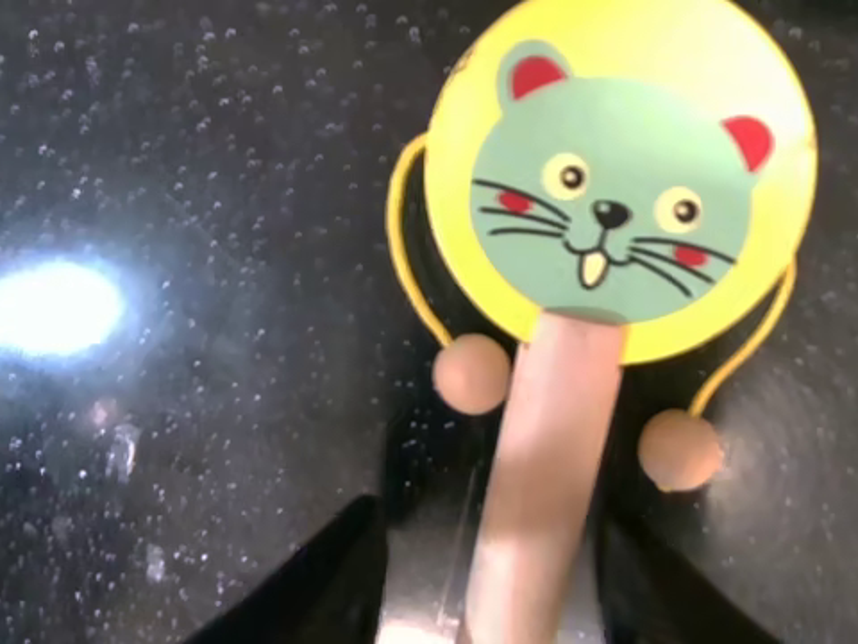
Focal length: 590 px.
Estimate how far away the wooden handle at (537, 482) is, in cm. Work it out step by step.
Physical span ≈ 1.3 cm
Endpoints: (493, 472), (588, 495)
Span in the image = √((588 - 493)² + (495 - 472)²) = 98 px
Distance = focal length · physical span / span in the image = 590 · 1.3 / 98 = 7.8 cm
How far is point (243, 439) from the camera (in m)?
0.100
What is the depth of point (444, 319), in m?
0.091
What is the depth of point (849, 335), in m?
0.086
